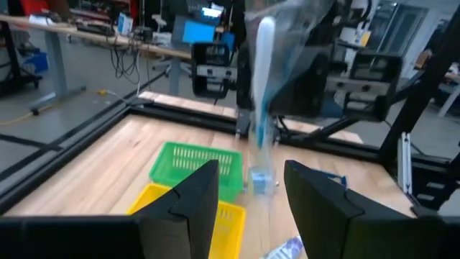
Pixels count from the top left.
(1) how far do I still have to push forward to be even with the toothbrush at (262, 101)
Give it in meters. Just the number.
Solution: 0.050
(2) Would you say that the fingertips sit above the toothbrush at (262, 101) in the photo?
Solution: no
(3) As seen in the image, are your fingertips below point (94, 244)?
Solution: no
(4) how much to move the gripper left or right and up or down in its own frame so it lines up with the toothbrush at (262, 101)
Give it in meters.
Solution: 0.009 right and 0.022 up
